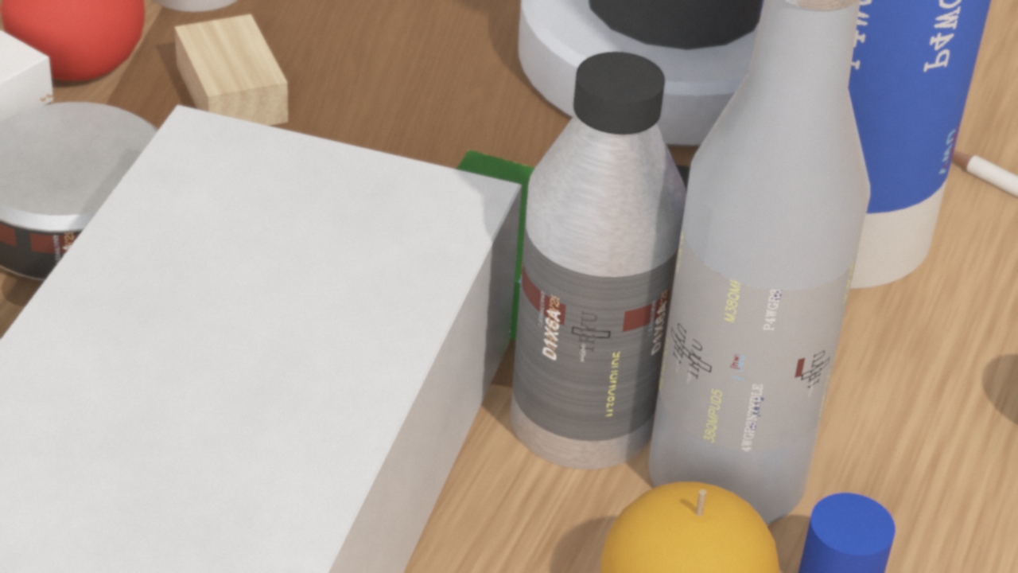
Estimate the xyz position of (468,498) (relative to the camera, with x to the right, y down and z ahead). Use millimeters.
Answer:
(-15, 78, 749)

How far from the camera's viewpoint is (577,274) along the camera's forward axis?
70.3 cm

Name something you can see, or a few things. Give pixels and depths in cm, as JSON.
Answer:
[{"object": "can", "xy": [60, 177], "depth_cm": 82.2}, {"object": "bottle", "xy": [598, 271], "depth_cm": 70.0}]

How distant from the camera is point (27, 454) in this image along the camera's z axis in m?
0.641

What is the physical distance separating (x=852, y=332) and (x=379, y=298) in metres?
0.223

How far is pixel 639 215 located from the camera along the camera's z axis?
69.1cm

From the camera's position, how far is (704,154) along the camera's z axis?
670 mm

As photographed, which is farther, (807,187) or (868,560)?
(868,560)

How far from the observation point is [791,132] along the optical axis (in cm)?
64.3

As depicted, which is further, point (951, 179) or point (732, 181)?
point (951, 179)

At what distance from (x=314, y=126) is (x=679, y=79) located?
0.541 ft

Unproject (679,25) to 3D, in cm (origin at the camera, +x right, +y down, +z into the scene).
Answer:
(7.6, -11.6, 91.0)

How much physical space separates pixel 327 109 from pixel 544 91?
0.328 feet

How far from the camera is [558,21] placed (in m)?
0.930

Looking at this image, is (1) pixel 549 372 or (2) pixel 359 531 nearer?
(2) pixel 359 531

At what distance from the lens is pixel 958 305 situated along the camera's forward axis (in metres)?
0.848

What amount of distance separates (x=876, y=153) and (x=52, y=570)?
37.1cm

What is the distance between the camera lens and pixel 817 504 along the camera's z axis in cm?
71.5
